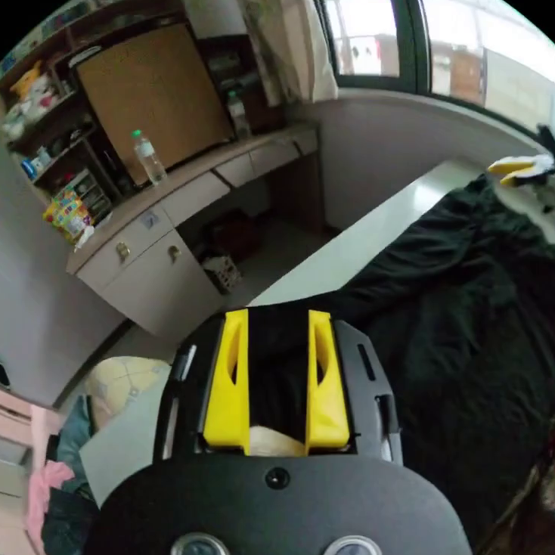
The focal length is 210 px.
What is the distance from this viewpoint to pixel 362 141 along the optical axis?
37.89 inches

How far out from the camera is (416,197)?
436mm

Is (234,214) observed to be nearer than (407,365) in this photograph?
No

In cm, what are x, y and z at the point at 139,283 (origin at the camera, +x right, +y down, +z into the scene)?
(-65.6, 0.6, 88.9)

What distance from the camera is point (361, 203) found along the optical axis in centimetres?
124.3

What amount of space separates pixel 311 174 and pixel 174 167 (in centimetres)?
83.8

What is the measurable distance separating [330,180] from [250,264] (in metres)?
0.850

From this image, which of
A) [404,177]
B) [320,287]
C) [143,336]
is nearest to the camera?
[320,287]

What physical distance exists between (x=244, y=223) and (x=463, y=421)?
1641mm

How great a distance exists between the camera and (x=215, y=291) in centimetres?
125.6

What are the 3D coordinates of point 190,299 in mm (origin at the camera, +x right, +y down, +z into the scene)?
(-503, 117, 1153)

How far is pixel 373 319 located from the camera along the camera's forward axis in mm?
255

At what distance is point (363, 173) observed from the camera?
3.586 feet

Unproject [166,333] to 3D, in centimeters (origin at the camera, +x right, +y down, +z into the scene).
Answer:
(-67.3, 31.8, 114.3)

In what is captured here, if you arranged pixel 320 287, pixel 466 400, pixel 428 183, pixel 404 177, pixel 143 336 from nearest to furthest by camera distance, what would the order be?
1. pixel 466 400
2. pixel 320 287
3. pixel 428 183
4. pixel 404 177
5. pixel 143 336

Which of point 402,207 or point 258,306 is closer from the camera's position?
point 258,306

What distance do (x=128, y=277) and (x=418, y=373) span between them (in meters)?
1.072

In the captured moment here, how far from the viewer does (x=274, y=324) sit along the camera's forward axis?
27.4 centimetres

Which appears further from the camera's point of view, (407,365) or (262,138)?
(262,138)

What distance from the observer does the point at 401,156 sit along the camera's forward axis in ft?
2.775

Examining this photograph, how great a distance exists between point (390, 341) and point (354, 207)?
4.142 ft

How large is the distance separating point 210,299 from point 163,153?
855 mm

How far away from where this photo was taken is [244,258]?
168.6 cm
